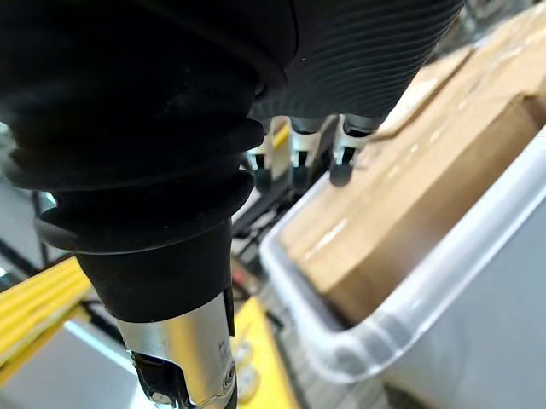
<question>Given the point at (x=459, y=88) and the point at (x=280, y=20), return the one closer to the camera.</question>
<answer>the point at (x=280, y=20)</answer>
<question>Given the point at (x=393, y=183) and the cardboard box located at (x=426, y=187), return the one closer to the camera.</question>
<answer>the cardboard box located at (x=426, y=187)</answer>
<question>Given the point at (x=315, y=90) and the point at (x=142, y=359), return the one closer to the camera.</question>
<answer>the point at (x=142, y=359)</answer>
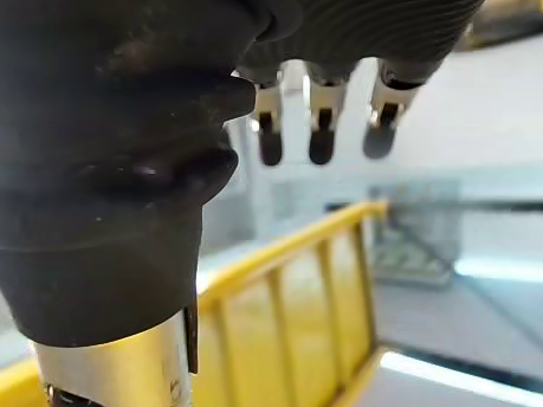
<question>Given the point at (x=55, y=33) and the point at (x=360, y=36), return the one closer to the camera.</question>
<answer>the point at (x=55, y=33)</answer>
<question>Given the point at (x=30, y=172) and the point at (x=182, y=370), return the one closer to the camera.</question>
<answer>the point at (x=30, y=172)</answer>
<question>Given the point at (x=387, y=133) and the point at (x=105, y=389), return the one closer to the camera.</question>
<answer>the point at (x=105, y=389)</answer>
